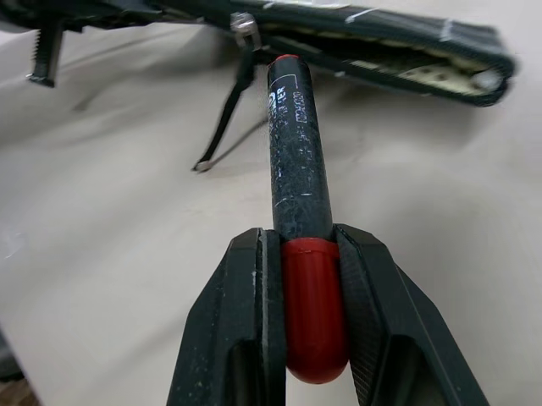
Verify: the red marker at (x=298, y=182) has smaller depth from the camera than the point at (x=255, y=61).
yes
Verify: the point at (x=187, y=204) has smaller depth from the camera than the point at (x=301, y=161).
no
Verify: the point at (x=216, y=317) has smaller depth from the camera than the point at (x=207, y=186).
yes
Verify: the point at (x=365, y=42) has smaller depth from the camera than the point at (x=343, y=337).
no
Report the point-to-point distance between the point at (x=343, y=337) and the red marker at (x=298, y=182). A rough figure will do.
~0.04m
